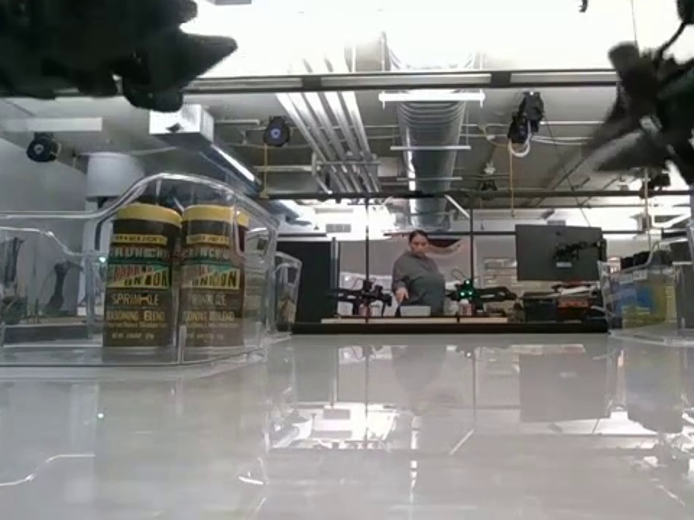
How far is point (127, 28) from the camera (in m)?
0.267
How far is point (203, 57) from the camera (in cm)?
33.1
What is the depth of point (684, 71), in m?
0.500
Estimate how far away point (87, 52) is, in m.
0.264
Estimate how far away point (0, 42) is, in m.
0.231
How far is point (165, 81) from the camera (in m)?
0.339
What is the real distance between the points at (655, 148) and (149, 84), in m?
0.504
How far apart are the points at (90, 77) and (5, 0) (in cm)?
8.0
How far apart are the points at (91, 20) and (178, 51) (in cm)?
7.0
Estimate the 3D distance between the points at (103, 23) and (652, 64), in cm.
51.4
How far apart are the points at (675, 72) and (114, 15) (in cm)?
51.0
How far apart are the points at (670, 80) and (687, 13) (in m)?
0.071
